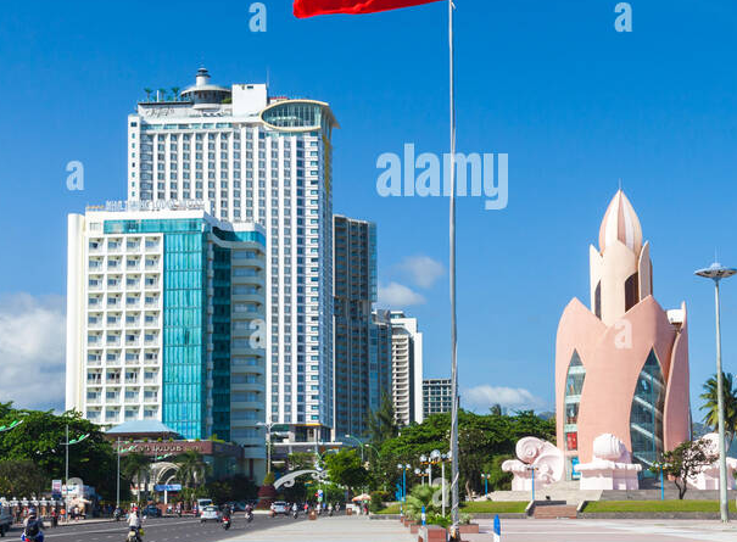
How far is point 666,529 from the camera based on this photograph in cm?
5528

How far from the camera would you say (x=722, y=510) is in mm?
56106

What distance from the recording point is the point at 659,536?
46.4 metres

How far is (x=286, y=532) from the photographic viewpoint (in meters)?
56.5

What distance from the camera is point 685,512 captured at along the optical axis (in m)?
75.8

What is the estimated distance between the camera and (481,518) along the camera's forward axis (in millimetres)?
71626

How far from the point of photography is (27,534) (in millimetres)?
34140

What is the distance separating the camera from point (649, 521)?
218ft

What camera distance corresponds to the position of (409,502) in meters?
31.4
